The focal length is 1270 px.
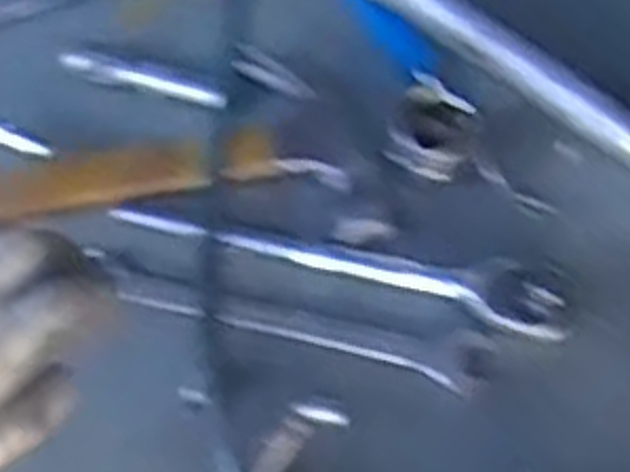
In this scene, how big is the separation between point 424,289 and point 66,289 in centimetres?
22.2

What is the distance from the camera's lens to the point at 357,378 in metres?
0.65

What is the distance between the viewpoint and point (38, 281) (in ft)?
1.66

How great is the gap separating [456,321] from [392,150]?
4.12 inches

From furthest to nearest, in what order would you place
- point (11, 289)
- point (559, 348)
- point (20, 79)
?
point (20, 79), point (559, 348), point (11, 289)

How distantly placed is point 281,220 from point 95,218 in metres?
0.10

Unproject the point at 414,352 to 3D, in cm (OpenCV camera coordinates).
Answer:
(5.2, 6.1, 65.9)

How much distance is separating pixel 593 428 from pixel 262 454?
6.61 inches

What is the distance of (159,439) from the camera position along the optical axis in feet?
2.04

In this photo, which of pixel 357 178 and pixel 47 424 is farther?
pixel 357 178

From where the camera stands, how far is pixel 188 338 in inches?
25.28

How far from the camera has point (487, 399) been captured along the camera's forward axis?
0.65 metres

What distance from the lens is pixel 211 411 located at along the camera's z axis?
63.1 cm

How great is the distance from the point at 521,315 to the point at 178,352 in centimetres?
18.0

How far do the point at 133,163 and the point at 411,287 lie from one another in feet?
0.53

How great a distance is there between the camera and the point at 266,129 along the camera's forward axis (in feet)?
2.28

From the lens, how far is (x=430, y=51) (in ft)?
2.45

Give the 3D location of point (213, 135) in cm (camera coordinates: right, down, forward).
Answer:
(-5.3, -5.2, 68.2)

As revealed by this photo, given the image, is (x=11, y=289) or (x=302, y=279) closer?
(x=11, y=289)

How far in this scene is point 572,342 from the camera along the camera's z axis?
2.178ft

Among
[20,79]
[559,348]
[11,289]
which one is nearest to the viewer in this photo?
[11,289]

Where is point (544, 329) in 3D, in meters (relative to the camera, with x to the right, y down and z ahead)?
(0.121, 0.049, 0.667)

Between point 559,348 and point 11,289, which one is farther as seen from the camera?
point 559,348
